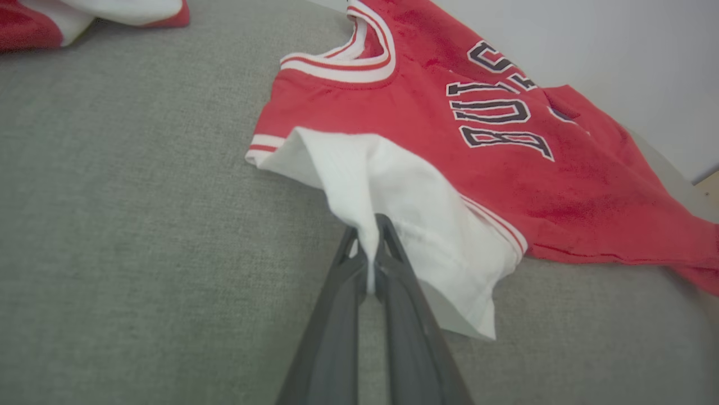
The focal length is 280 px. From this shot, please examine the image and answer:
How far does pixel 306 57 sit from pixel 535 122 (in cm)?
18.0

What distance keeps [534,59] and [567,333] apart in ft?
2.201

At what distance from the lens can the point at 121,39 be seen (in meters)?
0.158

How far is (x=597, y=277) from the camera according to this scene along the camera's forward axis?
182mm

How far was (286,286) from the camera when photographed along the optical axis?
0.115 m

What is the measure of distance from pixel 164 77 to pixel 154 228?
0.098 meters

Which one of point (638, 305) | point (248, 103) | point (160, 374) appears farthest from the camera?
point (638, 305)

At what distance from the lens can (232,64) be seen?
17.5 cm

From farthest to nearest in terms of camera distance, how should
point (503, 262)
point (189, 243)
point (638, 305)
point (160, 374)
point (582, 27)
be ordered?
point (582, 27)
point (638, 305)
point (503, 262)
point (189, 243)
point (160, 374)

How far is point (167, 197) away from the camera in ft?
0.384

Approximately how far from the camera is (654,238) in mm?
195

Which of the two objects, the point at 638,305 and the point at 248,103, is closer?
the point at 248,103

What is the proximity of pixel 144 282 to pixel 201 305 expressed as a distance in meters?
0.023

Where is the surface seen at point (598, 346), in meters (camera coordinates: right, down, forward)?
(0.144, 0.081, 0.155)

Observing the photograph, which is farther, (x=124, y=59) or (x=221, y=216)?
(x=124, y=59)

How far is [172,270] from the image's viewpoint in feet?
0.345

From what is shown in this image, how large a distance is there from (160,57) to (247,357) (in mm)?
180

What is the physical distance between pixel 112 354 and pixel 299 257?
0.238 ft

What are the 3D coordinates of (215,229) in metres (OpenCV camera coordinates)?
(-0.064, 0.008, 0.117)

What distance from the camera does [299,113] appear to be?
154mm

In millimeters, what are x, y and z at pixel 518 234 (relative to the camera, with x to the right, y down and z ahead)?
(90, 13, 151)

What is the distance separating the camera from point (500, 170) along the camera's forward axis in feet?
0.599

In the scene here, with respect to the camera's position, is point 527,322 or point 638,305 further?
point 638,305
